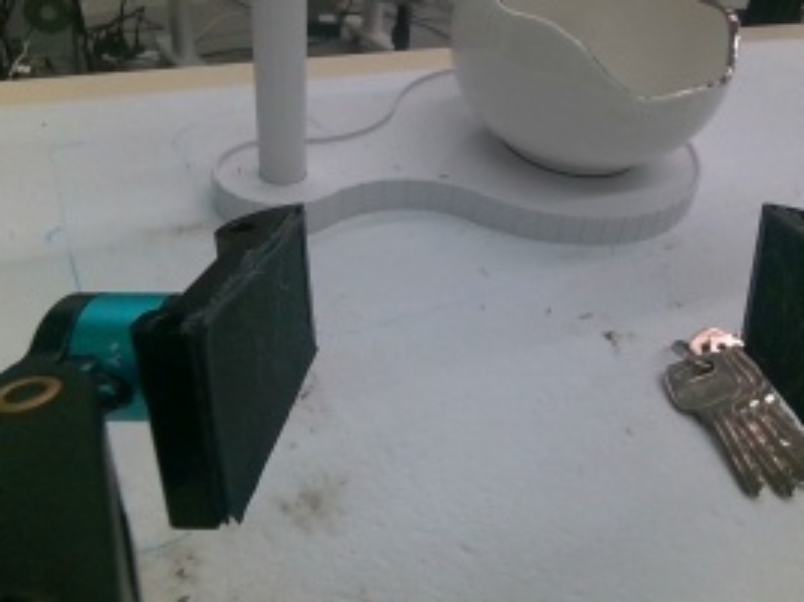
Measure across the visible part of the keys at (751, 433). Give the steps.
Actual size: about 6.2 cm
Opposite edges: (686, 345), (793, 490)
Size in the image = sqrt((793 - 686)^2 + (490 - 345)^2) = 180 px
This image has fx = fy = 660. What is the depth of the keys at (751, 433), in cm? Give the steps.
Depth = focal length * actual size / size in the image = 660 * 6.2 / 180 = 22.7 cm
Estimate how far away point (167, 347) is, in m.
0.070
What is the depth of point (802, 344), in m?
0.091
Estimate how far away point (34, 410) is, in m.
0.061
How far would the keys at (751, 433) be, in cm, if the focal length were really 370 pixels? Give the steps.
Depth = focal length * actual size / size in the image = 370 * 6.2 / 180 = 12.7 cm
